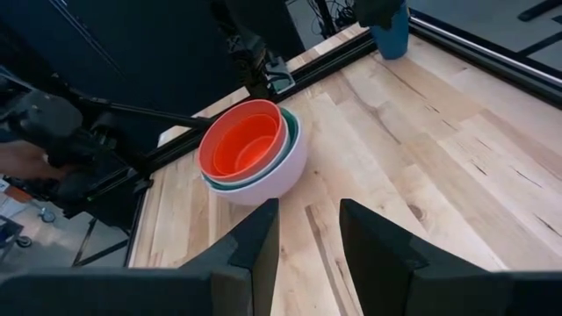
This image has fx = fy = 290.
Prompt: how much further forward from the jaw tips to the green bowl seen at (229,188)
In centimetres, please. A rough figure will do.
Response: It's 28 centimetres.

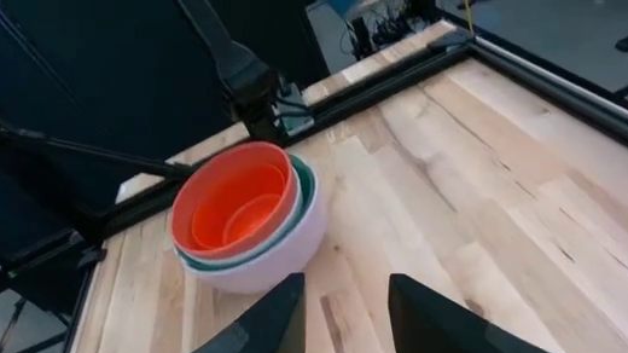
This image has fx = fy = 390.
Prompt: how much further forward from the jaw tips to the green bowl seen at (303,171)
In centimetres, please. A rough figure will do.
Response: It's 34 centimetres.

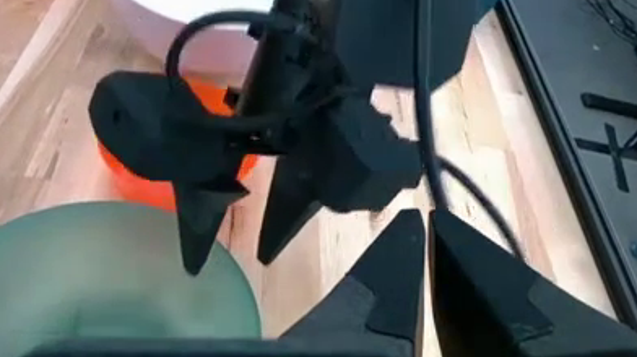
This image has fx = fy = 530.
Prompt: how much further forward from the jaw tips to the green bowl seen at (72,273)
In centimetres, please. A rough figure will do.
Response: It's 17 centimetres.

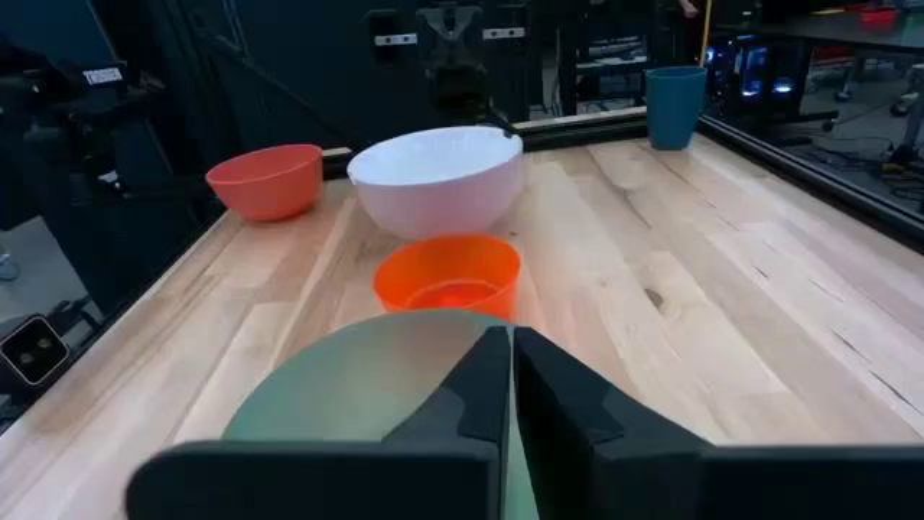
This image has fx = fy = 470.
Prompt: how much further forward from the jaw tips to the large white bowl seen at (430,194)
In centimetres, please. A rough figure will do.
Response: It's 32 centimetres.

